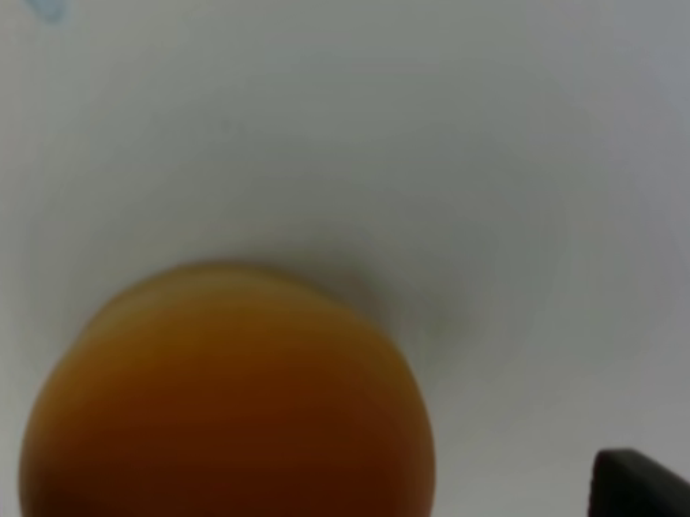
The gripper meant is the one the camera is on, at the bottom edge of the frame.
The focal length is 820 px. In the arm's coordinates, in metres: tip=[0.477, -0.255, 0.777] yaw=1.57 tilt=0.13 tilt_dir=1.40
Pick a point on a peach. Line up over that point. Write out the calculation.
Peach: pixel (227, 437)
Where the gripper would land: (295, 499)
Error right in the picture ≈ -0.009 m
Error up in the picture ≈ 0.008 m
Picture right, in the arm's axes = (cos(yaw), sin(yaw)) = (cos(1.57), sin(1.57)) = (0.001, 1.000)
Picture up, in the arm's axes = (-sin(yaw), cos(yaw)) = (-1.000, 0.001)
Move = error right × picture right + error up × picture up = -0.009 × (0.001, 1.000) + 0.008 × (-1.000, 0.001) = (-0.008, -0.009) m
Target = tip + move = (0.477, -0.255) + (-0.008, -0.009) = (0.469, -0.264) m
Length of the move = √((-0.008)² + (-0.009)²) = 0.012 m
Lined up already (within 0.02 m)? 0.012 < 0.02, so yes
